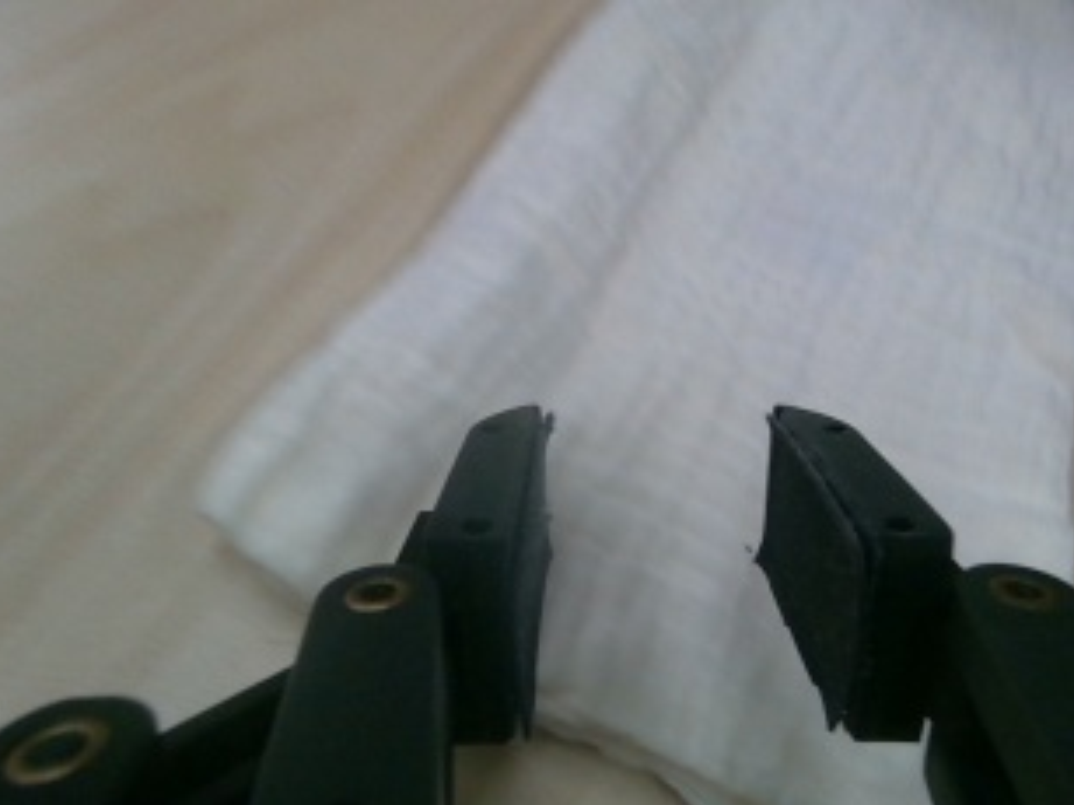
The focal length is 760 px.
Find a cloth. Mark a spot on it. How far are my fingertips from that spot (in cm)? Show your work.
Where the fingertips would meet: at (649, 470), depth ≈ 11.4 cm
Cloth: at (778, 215), depth ≈ 19.0 cm
Forward = object depth − fingertip depth = 19.0 − 11.4 = 7.6 cm
Right of the fingertips ≈ 3.9 cm
Down from the fingertips ≈ -5.9 cm
Total distance = √(forward² + right² + down²) = √(7.6² + 3.9² + (-5.9)²) = 10.4 cm
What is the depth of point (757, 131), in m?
0.205
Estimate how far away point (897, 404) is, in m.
0.169
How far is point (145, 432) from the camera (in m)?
0.132
